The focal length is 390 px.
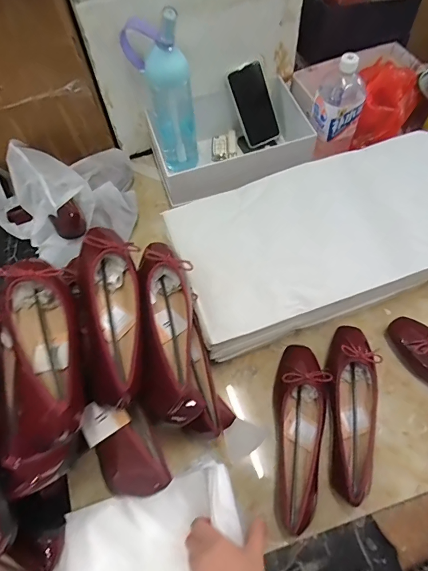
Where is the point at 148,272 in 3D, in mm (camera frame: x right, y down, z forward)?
(-89, -18, 530)

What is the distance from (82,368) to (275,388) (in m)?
0.317

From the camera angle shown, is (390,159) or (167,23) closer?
(167,23)

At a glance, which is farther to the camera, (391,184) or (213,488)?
(391,184)

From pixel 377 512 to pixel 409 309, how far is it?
1.089ft

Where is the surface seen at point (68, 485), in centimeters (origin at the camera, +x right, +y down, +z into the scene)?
(-21.7, 29.9, 58.0)

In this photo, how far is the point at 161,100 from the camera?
726mm

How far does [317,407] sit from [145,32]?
0.642 meters

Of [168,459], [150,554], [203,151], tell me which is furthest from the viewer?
[203,151]

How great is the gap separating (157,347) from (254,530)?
263mm

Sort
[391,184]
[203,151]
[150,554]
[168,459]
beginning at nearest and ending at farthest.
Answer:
[150,554] < [168,459] < [391,184] < [203,151]

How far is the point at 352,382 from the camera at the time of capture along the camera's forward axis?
0.618 meters

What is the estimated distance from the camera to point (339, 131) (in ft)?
2.461

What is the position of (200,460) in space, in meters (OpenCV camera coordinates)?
(-0.020, 0.260, 0.578)

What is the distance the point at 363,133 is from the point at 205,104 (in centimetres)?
33.6

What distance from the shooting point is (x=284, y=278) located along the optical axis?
619 mm

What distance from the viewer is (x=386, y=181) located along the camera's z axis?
652 millimetres

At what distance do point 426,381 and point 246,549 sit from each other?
0.369 metres

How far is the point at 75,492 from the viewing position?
0.580 meters

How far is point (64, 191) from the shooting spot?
695mm

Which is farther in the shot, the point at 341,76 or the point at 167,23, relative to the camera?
the point at 341,76

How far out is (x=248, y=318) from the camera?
58.6cm

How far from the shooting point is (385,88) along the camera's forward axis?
2.482 ft
